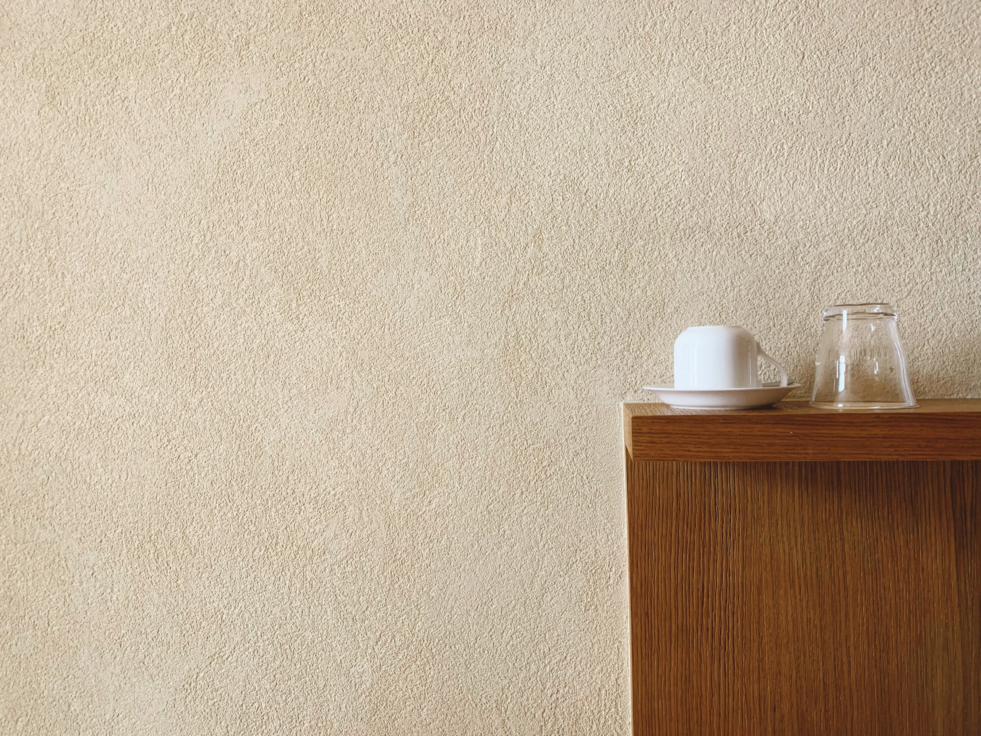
Judging from the image, the white ceramic cup @ (720,359) is about 4.0 inches long.
The span of the clear drinking glass @ (860,360) from edge to edge is 3.8 inches.
The z-distance from the camera to the white ceramic cup @ (720,359) is 34.0 inches.
The white saucer @ (722,397) sits 33.3 inches from the camera.
The vector from the white ceramic cup @ (720,359) to the clear drinking glass @ (860,360) has a length of 5.0 inches.
Physically, the white saucer @ (722,397) is about 5.4 inches in length.
